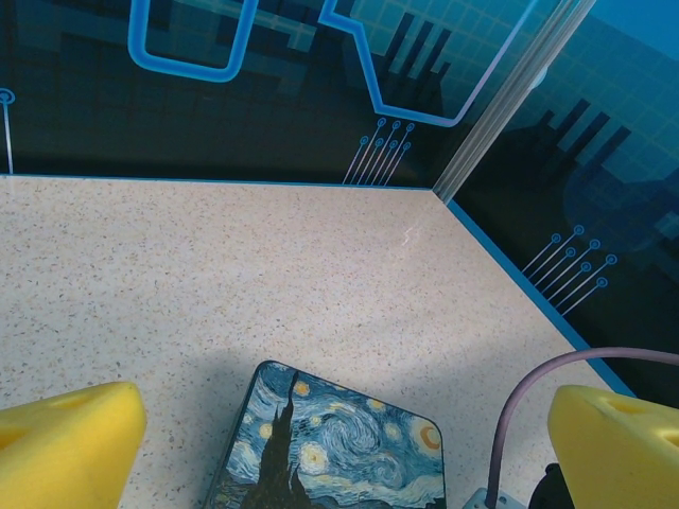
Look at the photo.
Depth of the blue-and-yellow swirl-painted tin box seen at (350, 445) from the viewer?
Around 31.9 cm.

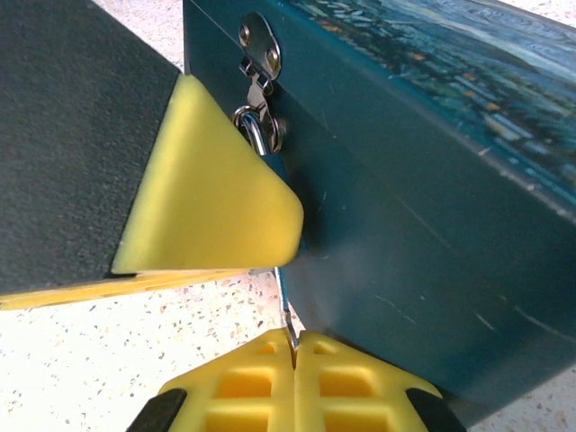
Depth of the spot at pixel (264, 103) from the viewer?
Around 9.6 cm.

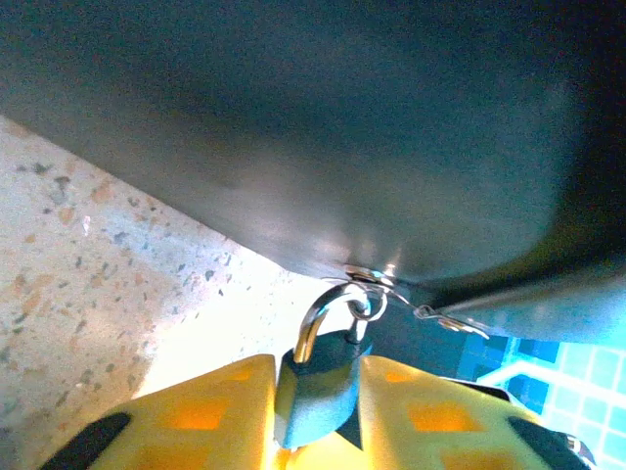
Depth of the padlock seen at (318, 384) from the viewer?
Around 8.5 cm.

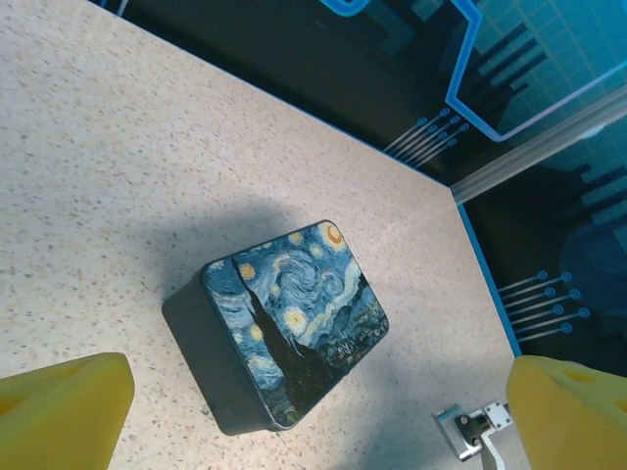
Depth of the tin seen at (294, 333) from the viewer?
Around 29.8 cm.

